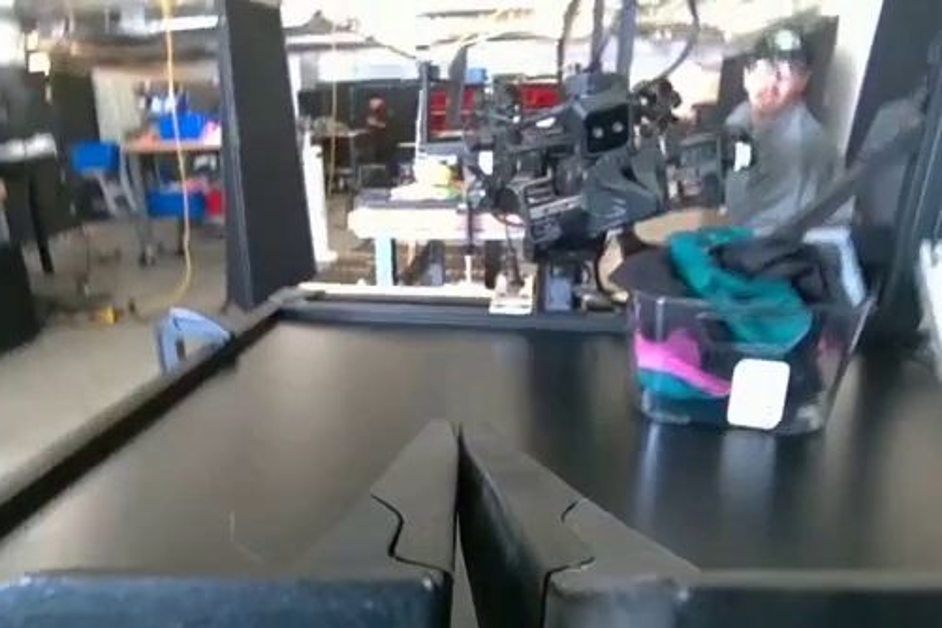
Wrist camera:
* **the white label located at [762, 375] z distance from camera (cm):** 48.0
* **the white label located at [762, 375] length estimate (cm):** 5.8
